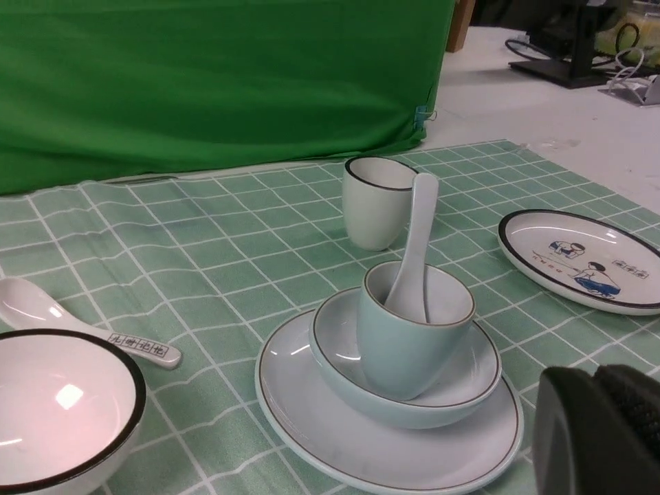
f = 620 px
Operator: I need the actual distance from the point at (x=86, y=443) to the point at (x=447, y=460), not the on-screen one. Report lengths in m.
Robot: 0.210 m.
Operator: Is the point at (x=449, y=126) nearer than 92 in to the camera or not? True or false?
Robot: True.
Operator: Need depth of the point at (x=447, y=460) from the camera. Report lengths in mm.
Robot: 383 mm.
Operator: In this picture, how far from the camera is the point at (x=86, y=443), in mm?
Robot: 332 mm.
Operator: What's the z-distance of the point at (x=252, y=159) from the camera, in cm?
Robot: 73.1 cm.
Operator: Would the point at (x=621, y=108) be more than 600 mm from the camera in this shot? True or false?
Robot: True.
